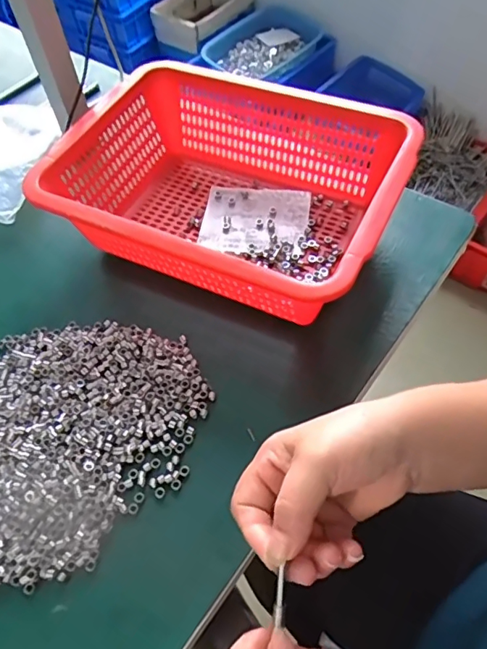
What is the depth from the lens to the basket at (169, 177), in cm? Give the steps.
Opposite edges: (80, 118), (383, 232)
Real size parallel to the image plane ~ 30.6 cm
Size in pixels = sqrt((383 - 80)**2 + (232 - 118)**2) = 324 px
Focal length ~ 510 px
Distance = focal length * real size / size in pixels = 510 * 30.6 / 324 = 48.2 cm
